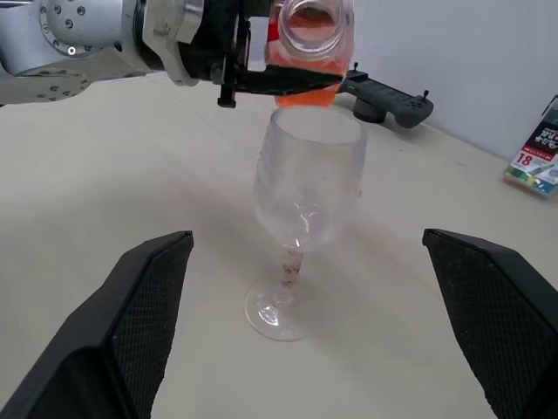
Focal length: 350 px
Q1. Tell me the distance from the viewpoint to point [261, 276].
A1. 32.1cm.

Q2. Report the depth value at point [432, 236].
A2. 10.1cm.

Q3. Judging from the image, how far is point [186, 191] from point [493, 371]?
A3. 37.0cm.

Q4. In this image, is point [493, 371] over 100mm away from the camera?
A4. No.

